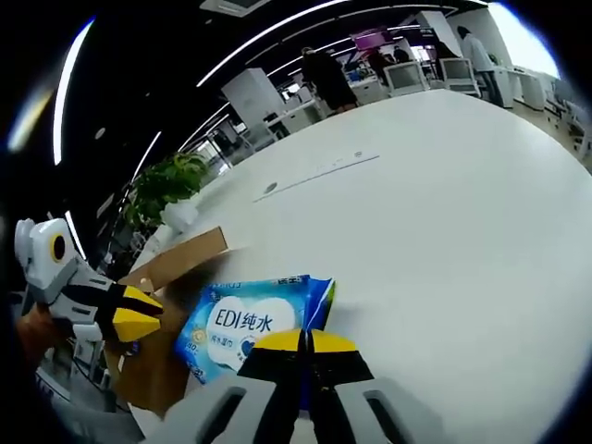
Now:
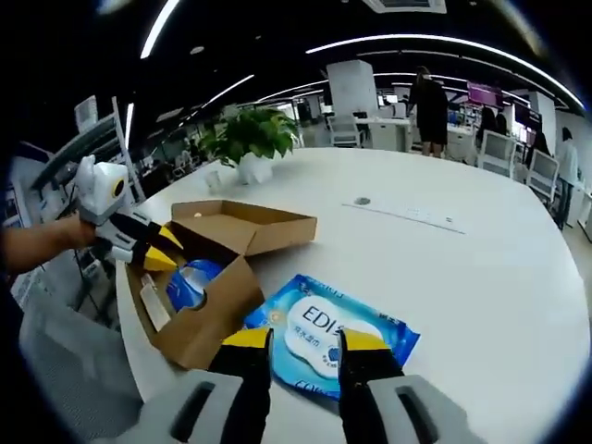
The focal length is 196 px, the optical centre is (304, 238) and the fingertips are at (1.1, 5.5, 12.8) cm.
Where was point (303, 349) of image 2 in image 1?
[222, 354]
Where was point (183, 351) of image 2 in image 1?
[147, 396]
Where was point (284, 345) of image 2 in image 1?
[209, 358]
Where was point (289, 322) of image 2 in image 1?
[208, 335]
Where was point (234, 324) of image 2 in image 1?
[170, 356]
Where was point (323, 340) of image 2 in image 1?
[235, 338]
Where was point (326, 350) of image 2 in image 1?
[239, 346]
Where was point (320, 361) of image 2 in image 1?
[237, 360]
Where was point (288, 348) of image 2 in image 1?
[211, 360]
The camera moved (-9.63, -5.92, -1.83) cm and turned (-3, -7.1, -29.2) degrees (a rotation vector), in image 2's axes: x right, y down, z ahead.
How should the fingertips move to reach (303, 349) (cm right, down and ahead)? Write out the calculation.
Same point in image 1: (222, 354)
Lens distortion: too large to triangulate
Depth by eye ≈ 17.6 cm
Right of the camera ≈ -0.1 cm
Down from the camera ≈ 11.2 cm
Offset = (right, down, depth) - fingertips = (-0.1, 11.2, 17.6) - (1.1, 5.5, 12.8) = (-1.2, 5.7, 4.8) cm
Is that point where the fingertips would close? no
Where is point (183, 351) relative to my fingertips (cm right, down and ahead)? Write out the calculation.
Same point in image 1: (147, 396)
Lens distortion: noticeable, but triangulation still works here
Without the rotation = (147, 396) rotated by (3, 7.1, 29.2) degrees = (140, 288)
Shift in y = 288 - 351 = -63 px
Pixels from centre = 288 - 238 = 50 px
Depth = (focal length · move down - pixels from centre · move ahead) / shift = (196 · (-5.92) - 50 · (-1.83)) / (-63) = (-1160.32 - (-91.5)) / (-63) = -1068.82 / (-63) = 17.0 cm
Right of the camera ≈ -14.3 cm
Down from the camera ≈ 13.3 cm
Offset = (right, down, depth) - fingertips = (-14.3, 13.3, 17.0) - (1.1, 5.5, 12.8) = (-15.4, 7.8, 4.2) cm
Is that point where the fingertips would close? no
